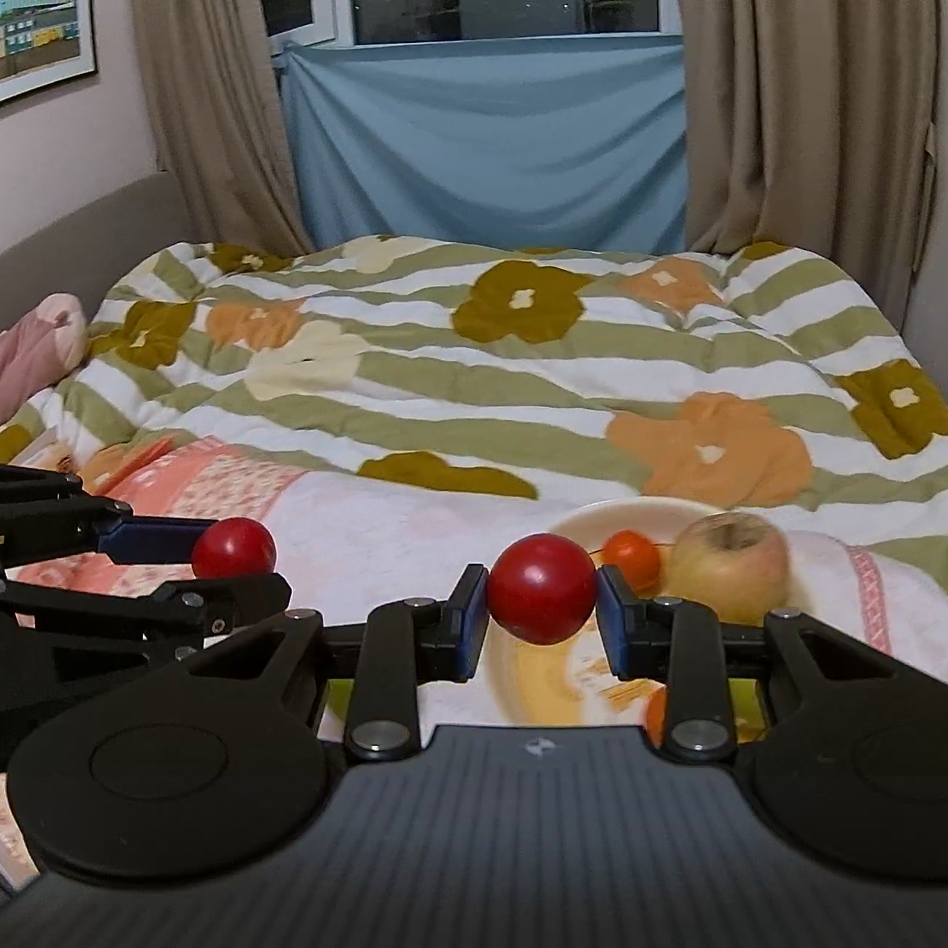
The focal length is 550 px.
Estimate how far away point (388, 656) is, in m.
0.08
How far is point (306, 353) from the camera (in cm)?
93.4
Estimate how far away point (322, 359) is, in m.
0.91
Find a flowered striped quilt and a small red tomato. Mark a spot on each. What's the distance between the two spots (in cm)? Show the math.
Flowered striped quilt: at (747, 380), depth ~ 77.3 cm
Small red tomato: at (539, 591), depth ~ 12.9 cm
Offset across the image ~ 34.5 cm
Depth offset = 77.3 - 12.9 = 64.4 cm
Total distance = sqrt(offset across the image**2 + depth offset**2) = sqrt(34.5**2 + 64.4**2) = 73.1 cm
